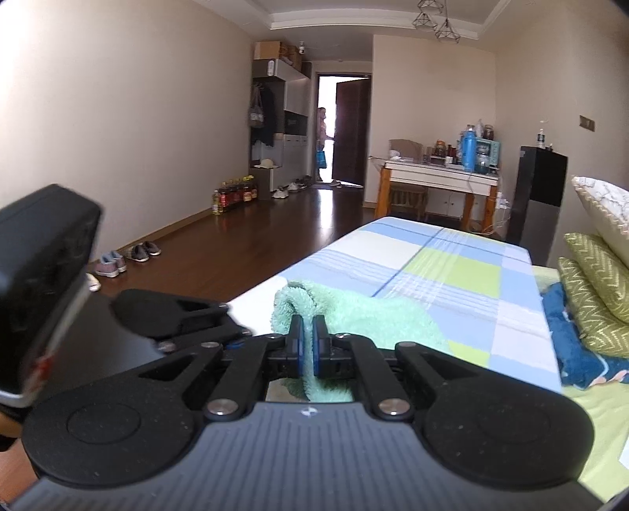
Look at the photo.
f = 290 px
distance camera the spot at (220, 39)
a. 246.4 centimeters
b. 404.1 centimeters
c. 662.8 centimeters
a. 246.4 centimeters
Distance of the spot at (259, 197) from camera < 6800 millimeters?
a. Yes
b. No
a. Yes
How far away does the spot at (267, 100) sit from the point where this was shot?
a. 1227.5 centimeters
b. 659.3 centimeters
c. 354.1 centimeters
c. 354.1 centimeters
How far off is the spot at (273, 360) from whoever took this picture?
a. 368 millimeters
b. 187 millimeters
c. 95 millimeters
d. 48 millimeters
c. 95 millimeters
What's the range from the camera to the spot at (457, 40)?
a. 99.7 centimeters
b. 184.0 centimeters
b. 184.0 centimeters
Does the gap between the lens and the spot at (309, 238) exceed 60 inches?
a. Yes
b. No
a. Yes
